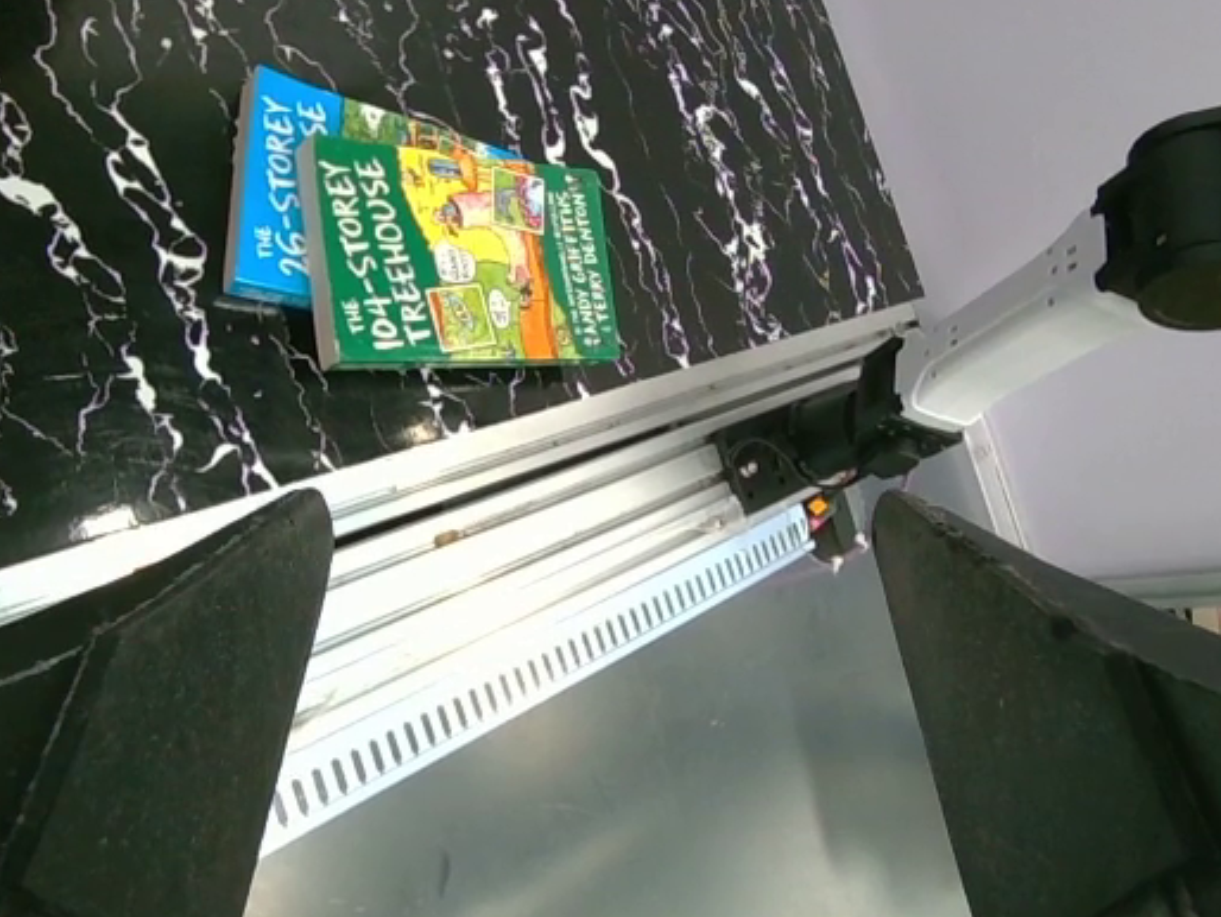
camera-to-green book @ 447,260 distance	21.5 in.
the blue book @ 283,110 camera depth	20.7 in.
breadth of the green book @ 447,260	5.1 in.
